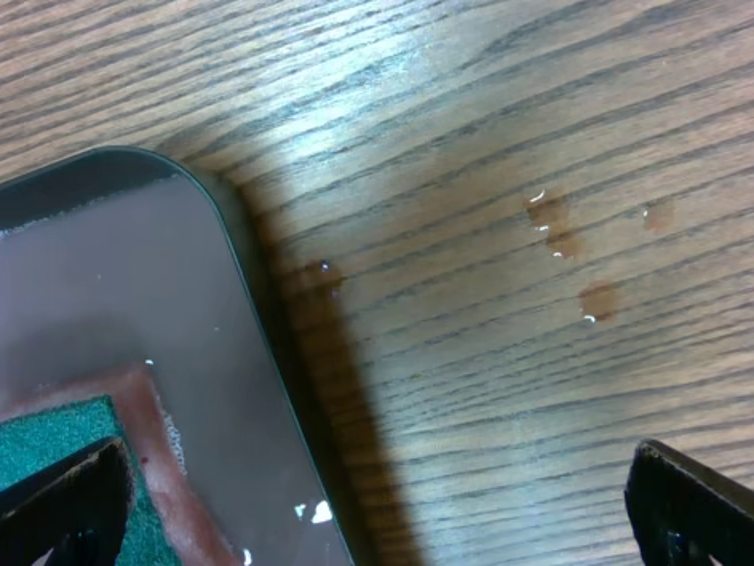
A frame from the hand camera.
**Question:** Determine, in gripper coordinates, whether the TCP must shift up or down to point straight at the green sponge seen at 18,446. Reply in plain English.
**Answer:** In the gripper's own frame, pointing straight at the green sponge seen at 18,446 requires the gripper to move down.

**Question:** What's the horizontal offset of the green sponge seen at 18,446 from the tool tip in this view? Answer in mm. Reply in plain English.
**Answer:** The lateral offset of the green sponge seen at 18,446 from the gripper fingertips is 118 mm left.

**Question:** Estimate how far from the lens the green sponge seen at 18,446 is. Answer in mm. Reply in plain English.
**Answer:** The photo places the green sponge seen at 18,446 at a depth of 169 mm.

